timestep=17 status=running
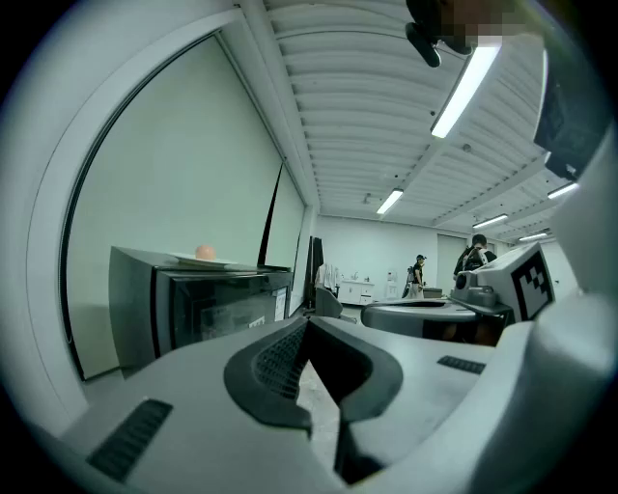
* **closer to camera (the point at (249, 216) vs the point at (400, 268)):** the point at (249, 216)
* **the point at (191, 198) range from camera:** 0.80 meters
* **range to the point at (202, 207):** 0.91 meters
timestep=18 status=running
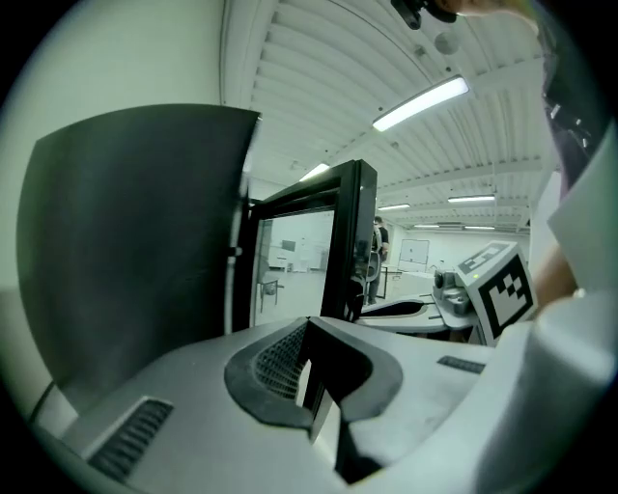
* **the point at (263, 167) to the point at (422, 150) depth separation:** 1.91 meters
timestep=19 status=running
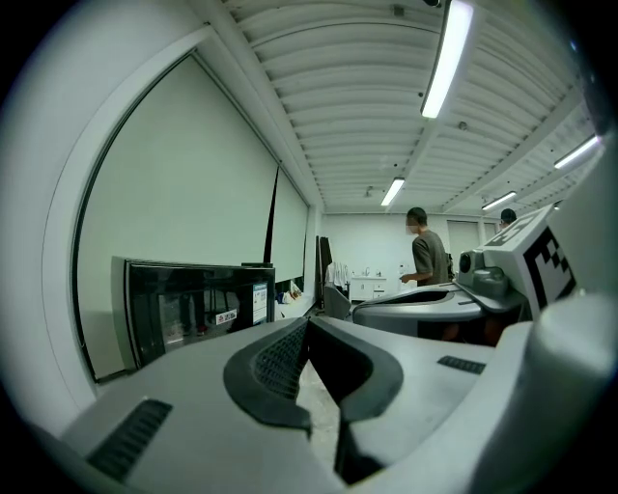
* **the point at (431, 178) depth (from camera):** 2.62 meters
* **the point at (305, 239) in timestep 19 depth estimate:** 3.86 meters
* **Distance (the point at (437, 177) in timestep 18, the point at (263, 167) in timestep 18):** 4.76 meters
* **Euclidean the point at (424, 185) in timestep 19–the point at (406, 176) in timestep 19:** 1.01 meters
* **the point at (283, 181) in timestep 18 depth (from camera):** 4.67 meters
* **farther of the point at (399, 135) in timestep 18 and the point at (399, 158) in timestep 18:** the point at (399, 158) in timestep 18
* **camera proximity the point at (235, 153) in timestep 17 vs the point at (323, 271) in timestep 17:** the point at (235, 153) in timestep 17
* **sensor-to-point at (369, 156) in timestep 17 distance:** 2.22 meters
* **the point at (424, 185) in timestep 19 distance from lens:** 2.95 meters
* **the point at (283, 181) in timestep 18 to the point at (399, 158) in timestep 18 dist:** 3.51 meters
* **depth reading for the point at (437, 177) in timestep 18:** 2.66 meters
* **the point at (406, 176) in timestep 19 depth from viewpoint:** 2.51 meters
